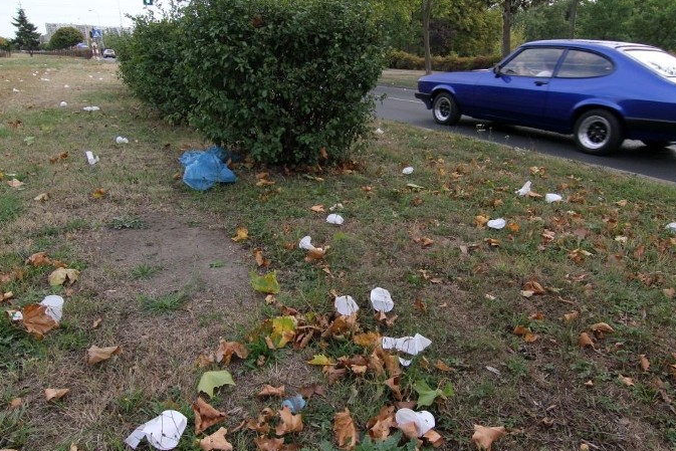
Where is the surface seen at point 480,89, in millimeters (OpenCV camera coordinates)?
(2360, -2245, 8352)

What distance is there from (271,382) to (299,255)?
4.12 feet

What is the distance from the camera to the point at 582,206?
4.50 metres

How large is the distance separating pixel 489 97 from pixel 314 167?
427 cm

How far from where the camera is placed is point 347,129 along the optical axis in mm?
5296

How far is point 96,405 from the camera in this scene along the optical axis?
204cm

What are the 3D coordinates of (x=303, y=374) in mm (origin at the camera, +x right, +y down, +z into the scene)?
(-153, 665, 2277)

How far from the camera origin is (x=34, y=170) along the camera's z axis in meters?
5.21

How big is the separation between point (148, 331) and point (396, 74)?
2818 centimetres

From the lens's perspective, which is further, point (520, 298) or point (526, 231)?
point (526, 231)

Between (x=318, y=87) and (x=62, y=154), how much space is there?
306 cm

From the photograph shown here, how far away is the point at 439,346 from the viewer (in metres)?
2.48

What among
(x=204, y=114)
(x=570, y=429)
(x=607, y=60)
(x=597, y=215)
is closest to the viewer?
(x=570, y=429)

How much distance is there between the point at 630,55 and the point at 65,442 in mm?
7677

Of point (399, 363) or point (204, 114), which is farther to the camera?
point (204, 114)

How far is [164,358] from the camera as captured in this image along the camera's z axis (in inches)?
92.1

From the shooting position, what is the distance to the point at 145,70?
308 inches

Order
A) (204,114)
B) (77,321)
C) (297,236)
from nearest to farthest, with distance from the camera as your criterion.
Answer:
1. (77,321)
2. (297,236)
3. (204,114)

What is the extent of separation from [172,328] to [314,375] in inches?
31.4

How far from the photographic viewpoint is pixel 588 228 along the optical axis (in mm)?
3940

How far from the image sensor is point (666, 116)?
20.6 ft

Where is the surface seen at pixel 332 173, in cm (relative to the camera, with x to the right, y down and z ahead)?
(-5, -55, 528)

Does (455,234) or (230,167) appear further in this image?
(230,167)
